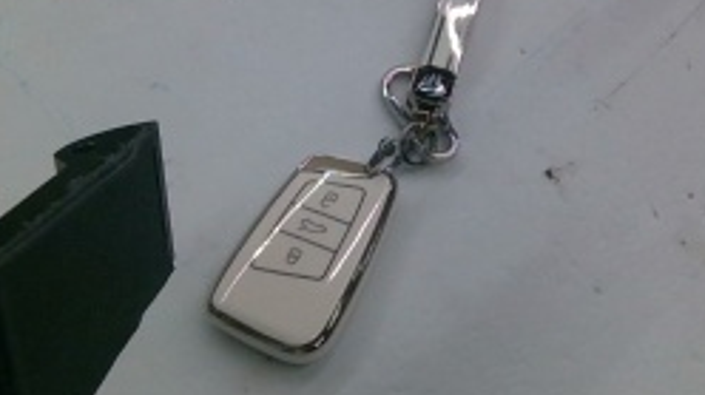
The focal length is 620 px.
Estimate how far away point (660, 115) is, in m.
0.246
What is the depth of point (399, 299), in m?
0.200
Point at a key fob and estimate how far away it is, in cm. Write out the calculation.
Location: (288, 282)
Edge pixels: (257, 348), (350, 162)
Size in pixels = sqrt((350 - 257)^2 + (348 - 162)^2) = 208 px
Physical size: about 6.5 cm
Distance = focal length * physical size / size in pixels = 620 * 6.5 / 208 = 19.4 cm
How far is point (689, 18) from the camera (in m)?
0.276
